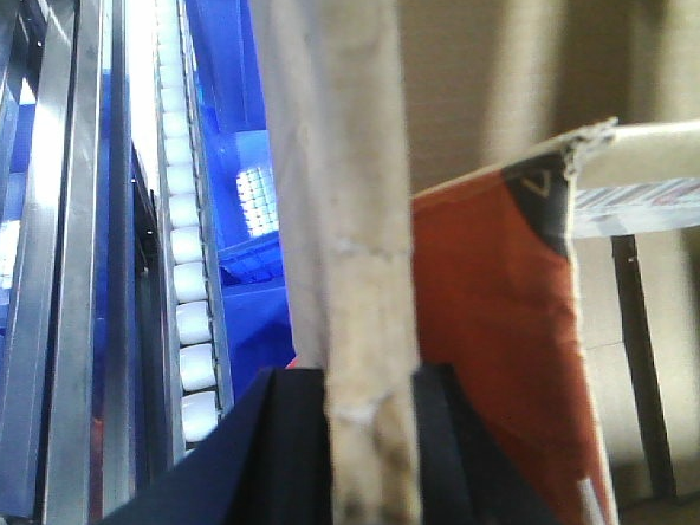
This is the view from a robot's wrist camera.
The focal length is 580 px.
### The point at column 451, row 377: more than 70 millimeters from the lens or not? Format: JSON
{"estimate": true}

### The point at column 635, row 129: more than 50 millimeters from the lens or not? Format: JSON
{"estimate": true}

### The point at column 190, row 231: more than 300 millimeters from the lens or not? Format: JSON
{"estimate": true}

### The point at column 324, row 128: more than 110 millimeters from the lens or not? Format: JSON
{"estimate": false}

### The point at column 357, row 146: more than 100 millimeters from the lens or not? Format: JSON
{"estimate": false}

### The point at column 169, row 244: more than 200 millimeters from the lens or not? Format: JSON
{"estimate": true}

